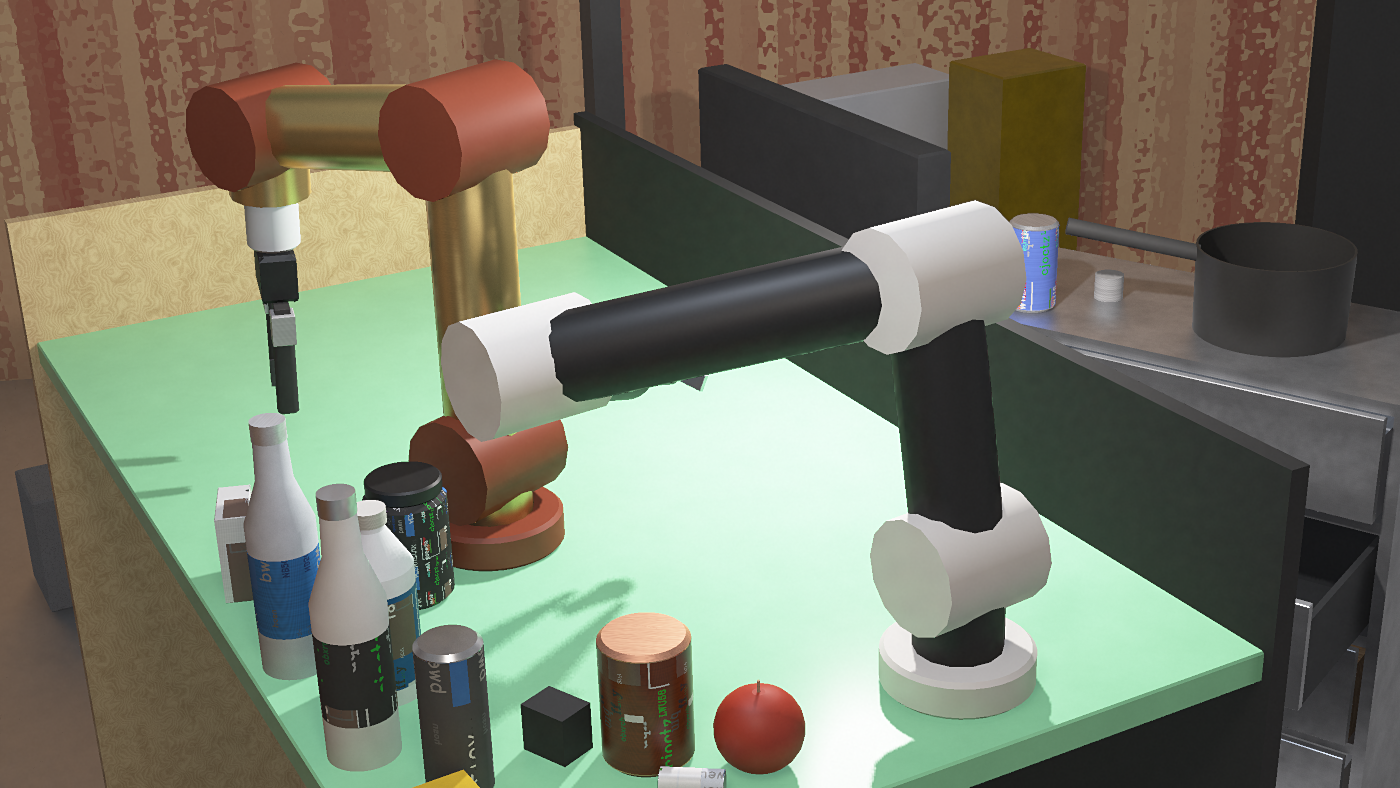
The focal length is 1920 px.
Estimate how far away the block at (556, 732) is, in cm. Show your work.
Physical size ~ 6.0 cm
Opposite edges: (554, 688), (559, 764)
Size in the image = sqrt((559 - 554)**2 + (764 - 688)**2) = 76 px
Distance from the camera = focal length * physical size / size in the image = 1920 * 6.0 / 76 = 151.6 cm
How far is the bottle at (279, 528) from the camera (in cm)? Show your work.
Physical size ~ 23.7 cm
Opposite edges: (266, 413), (298, 679)
Size in the image = sqrt((298 - 266)**2 + (679 - 413)**2) = 268 px
Distance from the camera = focal length * physical size / size in the image = 1920 * 23.7 / 268 = 169.8 cm
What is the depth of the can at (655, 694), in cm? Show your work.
Physical size ~ 7.2 cm
Opposite edges: (599, 696), (692, 693)
Size in the image = sqrt((692 - 599)**2 + (696 - 693)**2) = 93 px
Distance from the camera = focal length * physical size / size in the image = 1920 * 7.2 / 93 = 148.6 cm
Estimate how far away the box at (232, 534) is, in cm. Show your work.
Physical size ~ 10.7 cm
Opposite edges: (232, 486), (233, 602)
Size in the image = sqrt((233 - 232)**2 + (602 - 486)**2) = 116 px
Distance from the camera = focal length * physical size / size in the image = 1920 * 10.7 / 116 = 177.1 cm
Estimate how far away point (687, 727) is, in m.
1.495
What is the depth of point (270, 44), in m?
4.411
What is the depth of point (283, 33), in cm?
440.6
